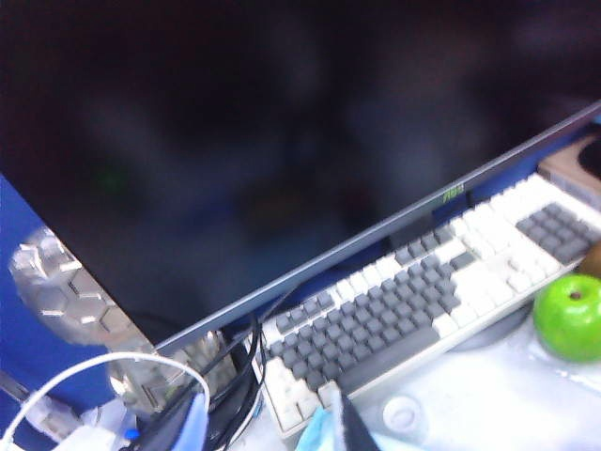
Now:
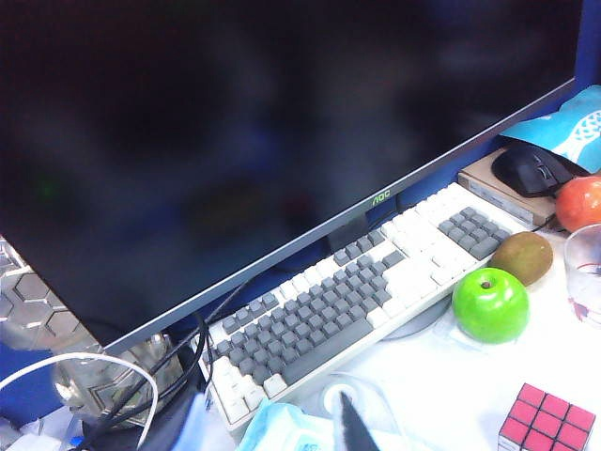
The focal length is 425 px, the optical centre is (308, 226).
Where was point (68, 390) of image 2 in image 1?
[122, 385]
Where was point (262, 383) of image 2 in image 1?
[316, 390]
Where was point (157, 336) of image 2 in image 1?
[210, 334]
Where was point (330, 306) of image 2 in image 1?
[390, 310]
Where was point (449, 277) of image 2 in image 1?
[529, 284]
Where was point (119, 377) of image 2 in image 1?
[172, 376]
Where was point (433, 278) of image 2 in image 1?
[510, 284]
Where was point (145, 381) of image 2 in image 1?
[196, 382]
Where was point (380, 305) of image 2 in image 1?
[448, 312]
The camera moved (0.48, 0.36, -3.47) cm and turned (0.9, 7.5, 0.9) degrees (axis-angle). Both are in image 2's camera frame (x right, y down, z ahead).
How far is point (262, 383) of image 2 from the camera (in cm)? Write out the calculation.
Match in image 1: (316, 390)
Lens distortion: small
Without the rotation = (316, 390) rotated by (-0.9, -7.5, -0.9) degrees = (263, 399)
Disparity in y = 399 − 383 = 16 px
Pixels from centre = 399 − 226 = 173 px
Depth = (focal length × move down − pixels from centre × move ahead) ÷ disparity = (425 × 0.36 − 173 × (-3.47)) ÷ 16 = (153 − (-600.31)) ÷ 16 = 753.31 ÷ 16 = 47.1 cm
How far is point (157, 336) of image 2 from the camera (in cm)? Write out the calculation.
Match in image 1: (210, 334)
Lens distortion: small
Without the rotation = (210, 334) rotated by (-0.9, -7.5, -0.9) degrees = (151, 348)
Disparity in y = 348 − 336 = 12 px
Pixels from centre = 348 − 226 = 122 px
Depth = (focal length × move down − pixels from centre × move ahead) ÷ disparity = (425 × 0.36 − 122 × (-3.47)) ÷ 12 = (153 − (-423.34)) ÷ 12 = 576.34 ÷ 12 = 48.0 cm
